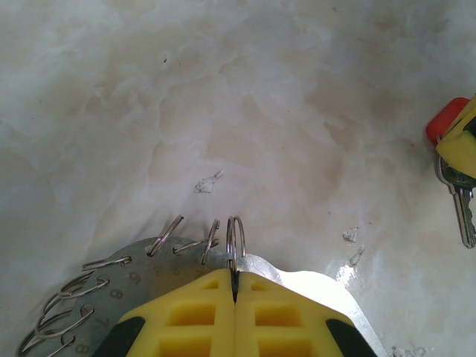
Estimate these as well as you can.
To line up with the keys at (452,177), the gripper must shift right.
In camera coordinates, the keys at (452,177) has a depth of 15.9 cm.
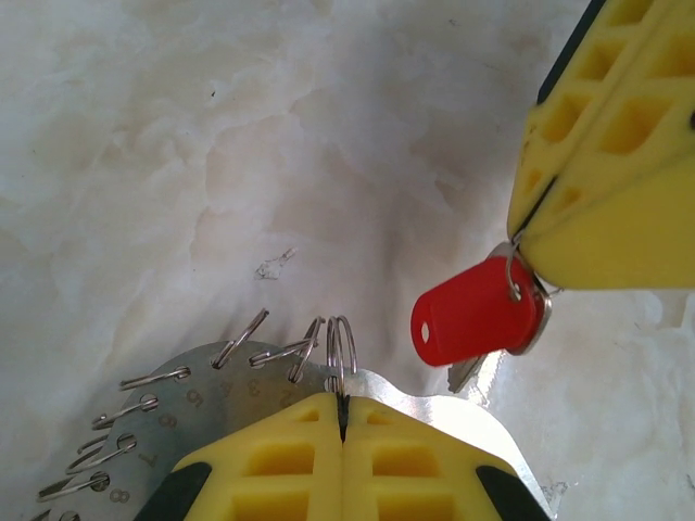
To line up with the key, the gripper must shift right.
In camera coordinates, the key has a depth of 10.6 cm.
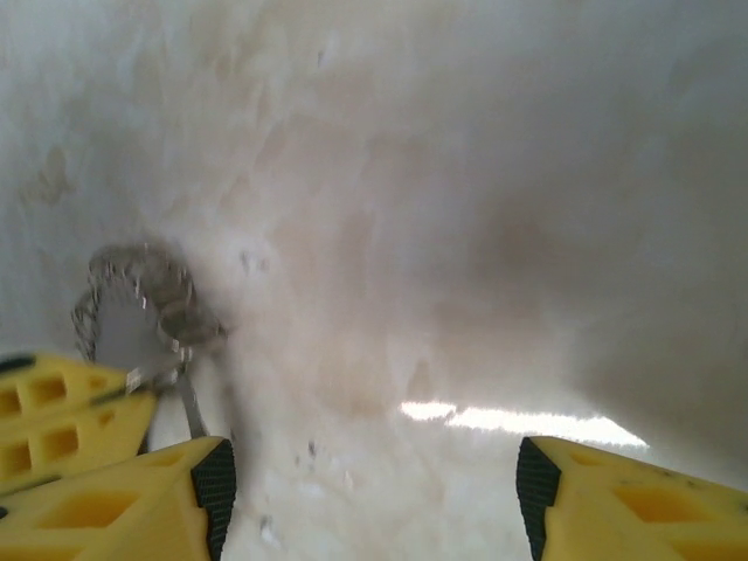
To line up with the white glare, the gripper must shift right.
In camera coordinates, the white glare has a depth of 11.9 cm.
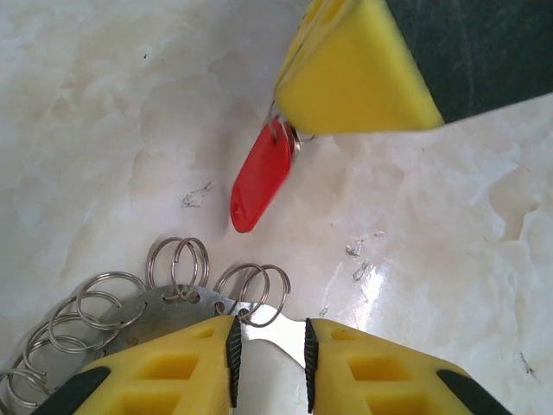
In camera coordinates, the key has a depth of 11.3 cm.
